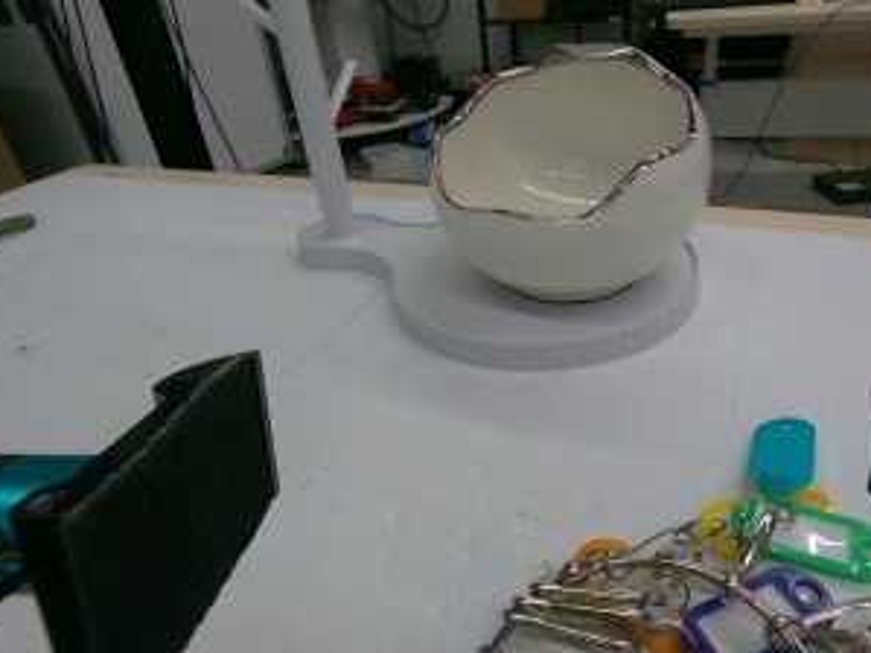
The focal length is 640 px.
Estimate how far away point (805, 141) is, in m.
2.216
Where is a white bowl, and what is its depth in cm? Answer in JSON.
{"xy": [569, 170], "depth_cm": 35.1}
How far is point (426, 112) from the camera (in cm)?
290.5
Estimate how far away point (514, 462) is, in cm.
24.5
